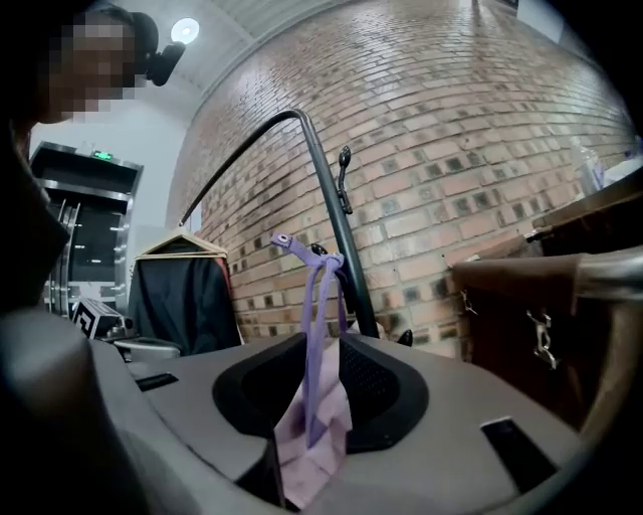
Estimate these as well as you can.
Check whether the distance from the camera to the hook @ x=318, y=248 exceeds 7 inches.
Yes

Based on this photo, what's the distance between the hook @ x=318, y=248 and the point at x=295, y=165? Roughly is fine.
About 19 inches.

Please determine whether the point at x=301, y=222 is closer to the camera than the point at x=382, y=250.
No

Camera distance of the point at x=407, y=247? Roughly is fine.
Roughly 15 inches.

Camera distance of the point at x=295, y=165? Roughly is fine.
I'd estimate 22 inches.

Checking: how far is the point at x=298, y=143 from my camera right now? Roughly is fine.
Maybe 22 inches.

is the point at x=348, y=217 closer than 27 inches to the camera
Yes

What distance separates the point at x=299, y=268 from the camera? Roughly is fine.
The point at x=299, y=268 sits about 21 inches away.

